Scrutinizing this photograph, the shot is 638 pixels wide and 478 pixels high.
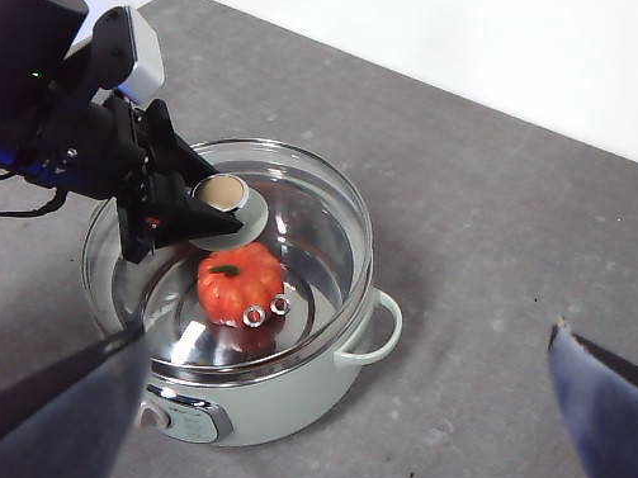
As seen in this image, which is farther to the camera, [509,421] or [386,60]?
[386,60]

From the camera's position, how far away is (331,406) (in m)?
0.520

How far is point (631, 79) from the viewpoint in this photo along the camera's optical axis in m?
0.698

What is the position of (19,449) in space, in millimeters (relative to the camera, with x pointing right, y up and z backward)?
(-44, -31, -87)

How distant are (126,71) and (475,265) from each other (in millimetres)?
452

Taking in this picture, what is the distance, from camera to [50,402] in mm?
93

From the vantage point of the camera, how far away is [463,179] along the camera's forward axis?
0.740 meters

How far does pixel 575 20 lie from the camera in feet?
2.261

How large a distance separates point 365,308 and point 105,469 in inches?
14.37

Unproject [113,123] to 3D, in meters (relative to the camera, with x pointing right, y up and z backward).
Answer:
(-0.132, 0.074, -0.376)

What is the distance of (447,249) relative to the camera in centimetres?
66.8

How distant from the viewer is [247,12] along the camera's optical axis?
1.000 meters

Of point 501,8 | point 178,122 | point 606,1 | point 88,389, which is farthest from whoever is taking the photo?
point 178,122

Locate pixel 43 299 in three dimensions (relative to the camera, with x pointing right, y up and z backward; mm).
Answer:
(-290, -64, -626)

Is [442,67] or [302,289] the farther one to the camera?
[442,67]

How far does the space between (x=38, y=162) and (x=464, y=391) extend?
0.419m

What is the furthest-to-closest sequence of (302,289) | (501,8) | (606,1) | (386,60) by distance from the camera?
(386,60), (501,8), (606,1), (302,289)

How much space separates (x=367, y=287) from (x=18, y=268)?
411 mm

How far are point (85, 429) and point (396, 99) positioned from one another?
0.797 m

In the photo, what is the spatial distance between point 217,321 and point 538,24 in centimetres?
54.8

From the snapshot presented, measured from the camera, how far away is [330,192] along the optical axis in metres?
0.541

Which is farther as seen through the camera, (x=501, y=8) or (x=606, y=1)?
(x=501, y=8)

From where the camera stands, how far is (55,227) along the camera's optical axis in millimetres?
689
